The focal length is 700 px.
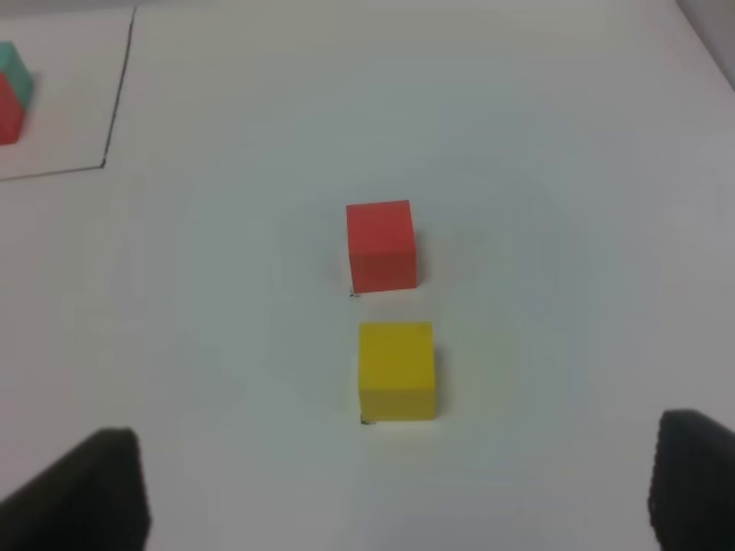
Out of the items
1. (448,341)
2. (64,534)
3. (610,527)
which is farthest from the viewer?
(448,341)

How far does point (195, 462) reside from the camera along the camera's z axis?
1.215ft

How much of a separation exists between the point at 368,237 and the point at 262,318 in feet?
0.272

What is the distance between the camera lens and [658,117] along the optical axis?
0.520 metres

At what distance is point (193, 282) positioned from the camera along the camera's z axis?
0.449 metres

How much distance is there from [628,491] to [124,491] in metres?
0.299

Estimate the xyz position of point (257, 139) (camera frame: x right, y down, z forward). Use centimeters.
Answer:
(-8.5, -10.4, 53.3)

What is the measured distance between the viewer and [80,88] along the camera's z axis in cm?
58.4

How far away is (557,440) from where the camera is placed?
0.367 m

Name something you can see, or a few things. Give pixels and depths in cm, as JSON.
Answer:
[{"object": "red cube", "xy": [379, 243], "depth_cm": 40.7}, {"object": "yellow cube", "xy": [399, 370], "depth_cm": 35.8}]

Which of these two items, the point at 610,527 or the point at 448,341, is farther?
the point at 448,341

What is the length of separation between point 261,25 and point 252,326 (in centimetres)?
32.7

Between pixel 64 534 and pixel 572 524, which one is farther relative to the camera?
pixel 572 524

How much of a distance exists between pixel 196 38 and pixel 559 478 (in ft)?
1.576

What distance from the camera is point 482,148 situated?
511 mm

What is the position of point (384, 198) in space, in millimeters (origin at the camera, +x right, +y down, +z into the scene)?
(10, -55, 487)

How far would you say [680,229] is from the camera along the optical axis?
0.453 metres

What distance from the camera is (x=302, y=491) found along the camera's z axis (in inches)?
14.05
